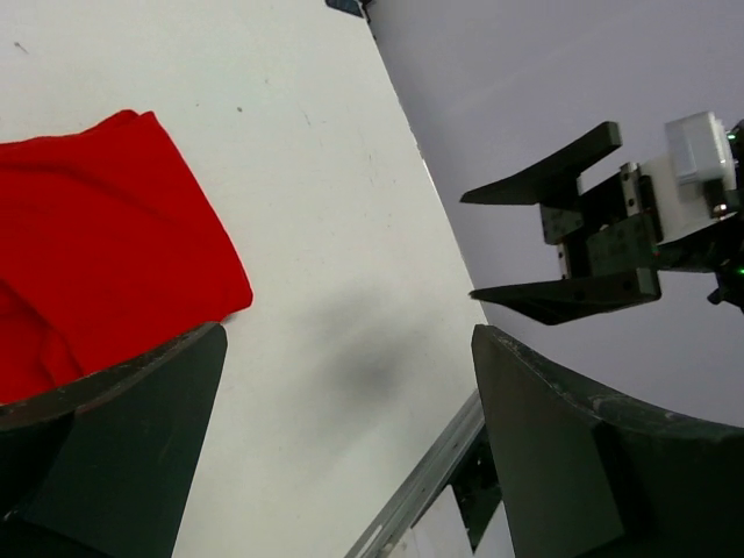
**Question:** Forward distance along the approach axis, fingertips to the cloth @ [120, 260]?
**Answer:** Approx. 13.7 centimetres

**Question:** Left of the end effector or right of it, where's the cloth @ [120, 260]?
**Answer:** Left

